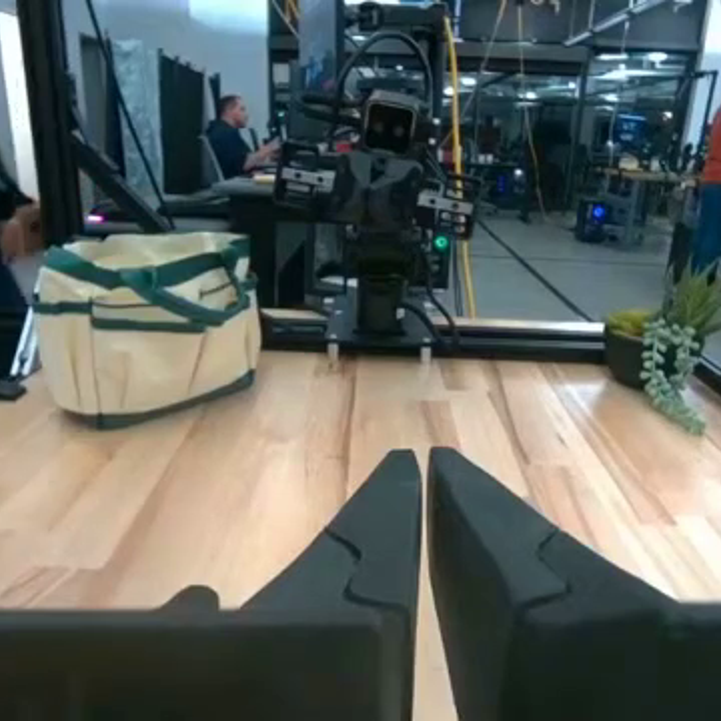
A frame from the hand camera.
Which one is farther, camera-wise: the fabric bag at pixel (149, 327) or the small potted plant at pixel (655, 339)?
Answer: small potted plant
